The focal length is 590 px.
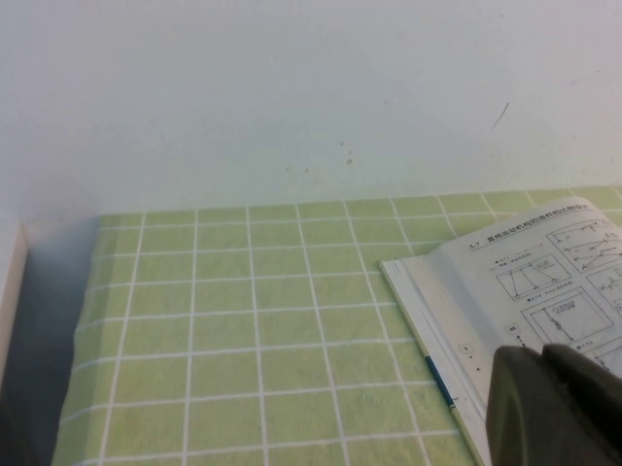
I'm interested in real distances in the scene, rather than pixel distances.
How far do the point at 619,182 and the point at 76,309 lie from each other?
23.61 inches

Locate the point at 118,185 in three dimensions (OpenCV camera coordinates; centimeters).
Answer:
(-17.9, -5.1, 55.6)

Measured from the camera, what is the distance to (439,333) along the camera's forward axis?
1.457 ft

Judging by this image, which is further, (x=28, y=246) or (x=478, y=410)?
(x=28, y=246)

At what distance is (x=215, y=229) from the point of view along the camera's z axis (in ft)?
1.82

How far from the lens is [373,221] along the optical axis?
0.57 meters

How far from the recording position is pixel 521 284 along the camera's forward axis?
47.8 centimetres

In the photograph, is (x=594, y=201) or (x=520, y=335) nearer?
(x=520, y=335)

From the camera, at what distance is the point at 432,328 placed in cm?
44.8

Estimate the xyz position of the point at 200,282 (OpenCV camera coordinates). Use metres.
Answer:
(-0.090, 0.037, 0.490)

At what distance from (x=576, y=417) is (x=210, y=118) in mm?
482

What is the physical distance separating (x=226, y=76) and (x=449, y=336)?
0.28m

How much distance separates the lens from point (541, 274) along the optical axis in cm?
48.5

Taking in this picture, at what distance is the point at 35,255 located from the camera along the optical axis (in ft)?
1.93

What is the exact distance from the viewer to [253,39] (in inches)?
19.28

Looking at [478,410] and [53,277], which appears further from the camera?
[53,277]

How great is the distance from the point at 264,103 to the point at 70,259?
0.846 ft

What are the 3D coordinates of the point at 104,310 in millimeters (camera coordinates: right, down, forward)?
(-159, 56, 462)

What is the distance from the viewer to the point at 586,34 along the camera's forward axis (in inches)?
20.79

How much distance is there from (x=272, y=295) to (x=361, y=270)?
3.27 inches
